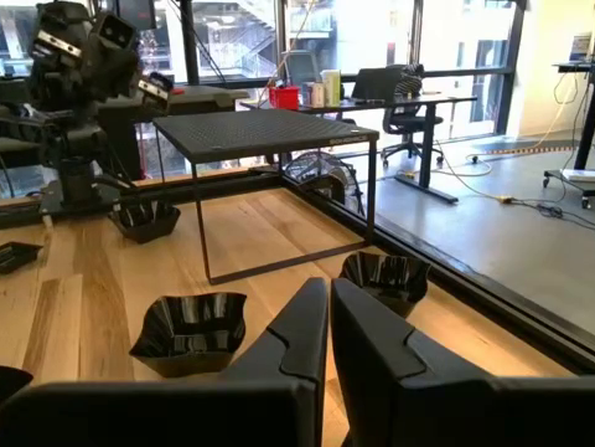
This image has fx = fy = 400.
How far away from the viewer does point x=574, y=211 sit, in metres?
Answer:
2.904 m from the camera.
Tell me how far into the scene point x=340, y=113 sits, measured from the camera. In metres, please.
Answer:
It's roughly 2.504 m from the lens.
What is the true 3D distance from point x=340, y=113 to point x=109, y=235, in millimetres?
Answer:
They're about 2103 mm apart.
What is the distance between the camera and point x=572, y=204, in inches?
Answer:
119.2 in or so.
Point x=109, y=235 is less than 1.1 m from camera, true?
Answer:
Yes
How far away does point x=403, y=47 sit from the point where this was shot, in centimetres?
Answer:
The depth is 430.1 cm.
